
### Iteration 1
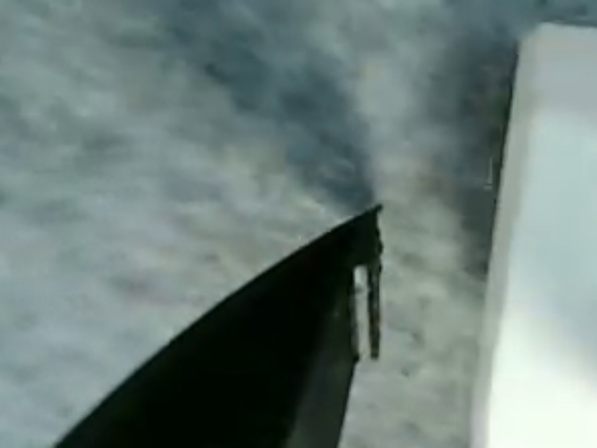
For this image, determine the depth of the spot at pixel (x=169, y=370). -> 105 mm.
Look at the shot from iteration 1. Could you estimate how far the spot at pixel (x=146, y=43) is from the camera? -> 149 mm.

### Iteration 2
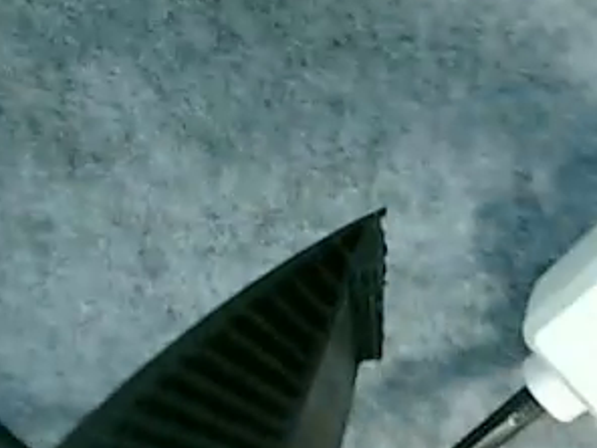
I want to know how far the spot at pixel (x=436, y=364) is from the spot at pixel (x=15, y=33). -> 118 mm.

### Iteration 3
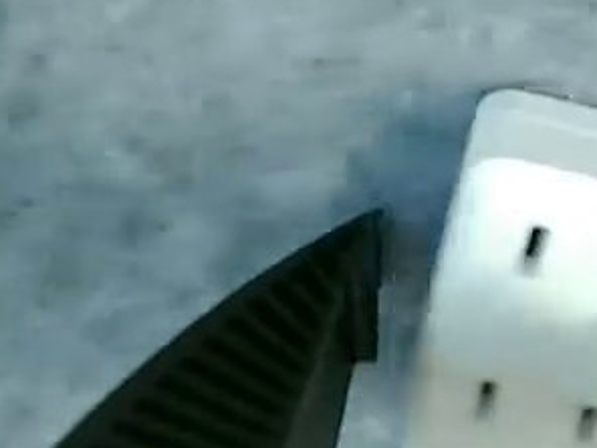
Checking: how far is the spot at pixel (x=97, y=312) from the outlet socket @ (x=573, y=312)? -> 80 mm.
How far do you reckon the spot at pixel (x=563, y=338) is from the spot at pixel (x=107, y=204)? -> 73 mm.
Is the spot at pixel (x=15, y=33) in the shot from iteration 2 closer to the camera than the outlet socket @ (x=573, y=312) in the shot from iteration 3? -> No.
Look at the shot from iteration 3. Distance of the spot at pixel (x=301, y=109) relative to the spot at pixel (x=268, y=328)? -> 37 mm.
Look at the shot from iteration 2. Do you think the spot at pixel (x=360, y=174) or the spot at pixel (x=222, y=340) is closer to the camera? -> The spot at pixel (x=222, y=340).
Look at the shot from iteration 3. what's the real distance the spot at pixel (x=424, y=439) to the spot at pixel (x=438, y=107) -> 50 mm.
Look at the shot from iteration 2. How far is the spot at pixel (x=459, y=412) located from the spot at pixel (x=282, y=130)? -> 72 mm.
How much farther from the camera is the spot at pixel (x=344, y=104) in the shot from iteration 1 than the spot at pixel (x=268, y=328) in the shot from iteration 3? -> 34 mm.
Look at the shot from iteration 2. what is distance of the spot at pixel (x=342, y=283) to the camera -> 124 mm.
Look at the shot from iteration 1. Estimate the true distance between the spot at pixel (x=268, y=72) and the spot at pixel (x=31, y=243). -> 53 mm.
